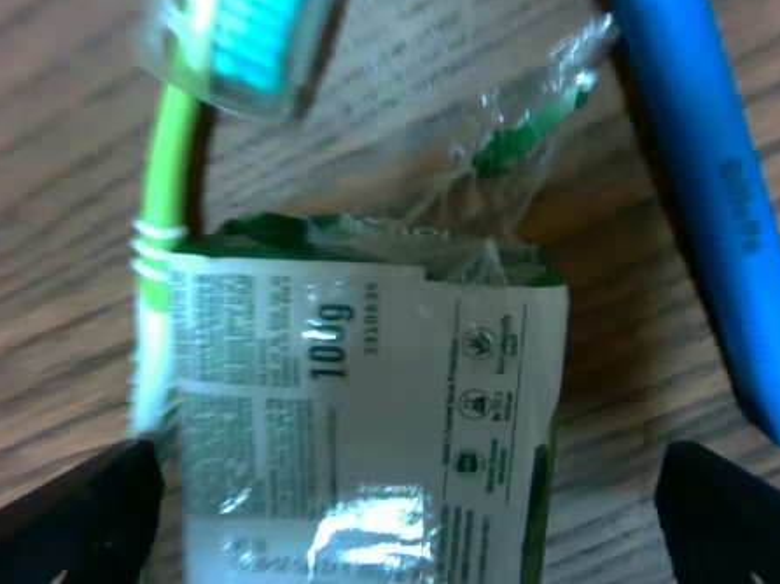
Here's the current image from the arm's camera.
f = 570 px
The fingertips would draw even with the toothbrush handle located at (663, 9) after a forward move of 0.019 m.
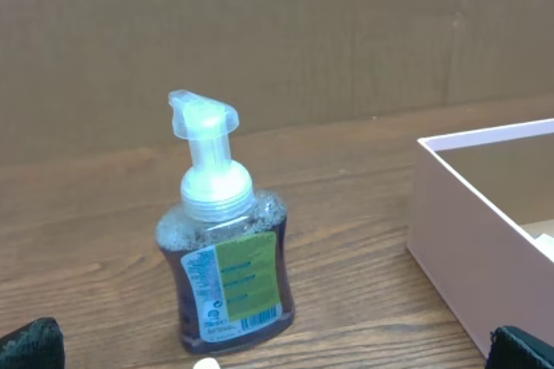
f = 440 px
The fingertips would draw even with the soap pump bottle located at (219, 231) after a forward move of 0.144 m.
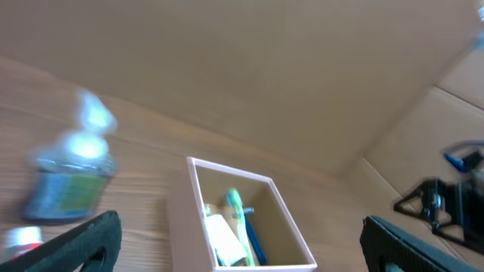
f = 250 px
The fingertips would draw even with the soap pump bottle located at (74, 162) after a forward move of 0.158 m.
